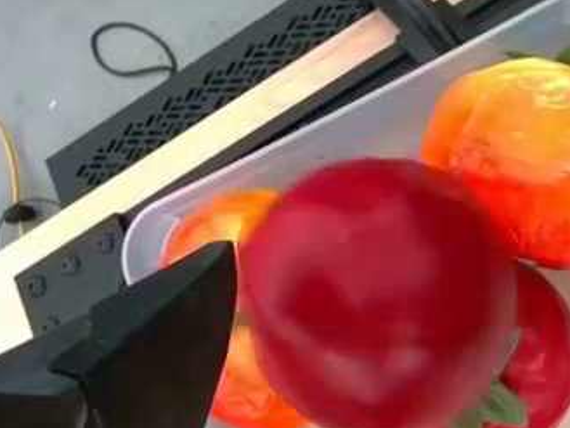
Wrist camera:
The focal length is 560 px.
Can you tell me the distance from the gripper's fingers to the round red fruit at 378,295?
0.8 cm
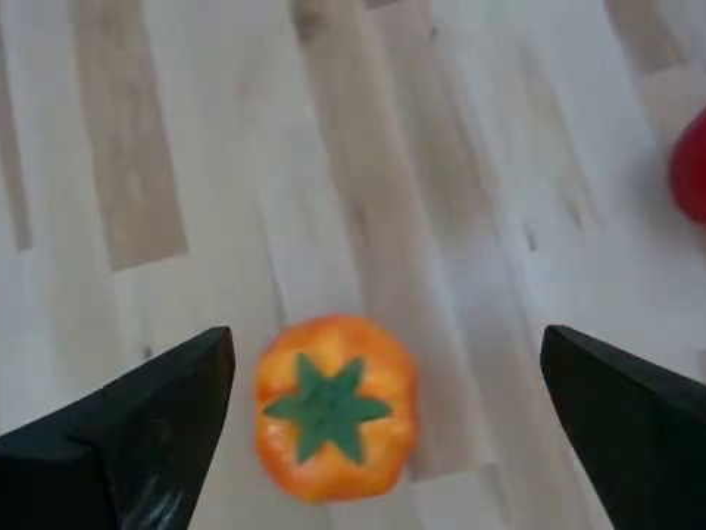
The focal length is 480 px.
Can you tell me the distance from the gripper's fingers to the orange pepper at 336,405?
8.7 cm
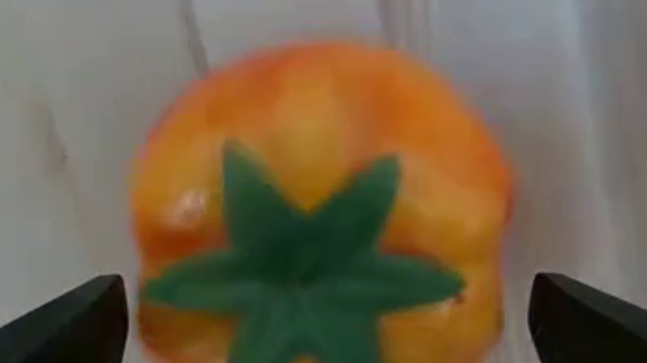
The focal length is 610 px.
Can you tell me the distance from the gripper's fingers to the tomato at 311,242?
2.0 cm
